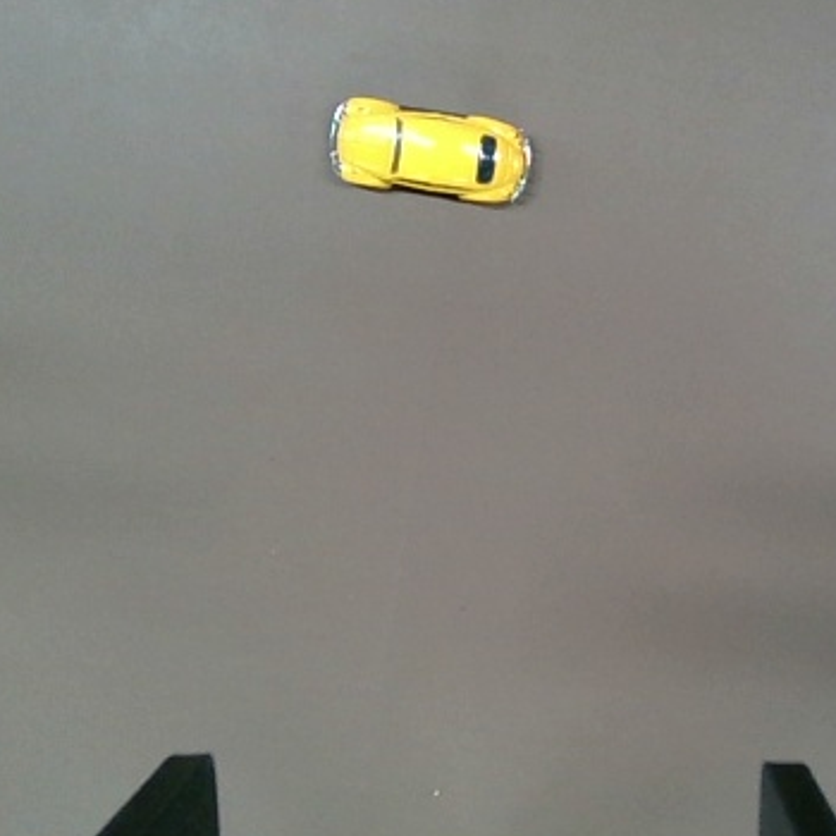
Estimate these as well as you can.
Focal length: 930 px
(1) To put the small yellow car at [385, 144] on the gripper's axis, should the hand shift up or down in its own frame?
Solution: up
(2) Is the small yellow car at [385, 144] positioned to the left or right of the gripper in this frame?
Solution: left
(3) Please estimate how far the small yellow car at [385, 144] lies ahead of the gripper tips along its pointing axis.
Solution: 36.9 cm
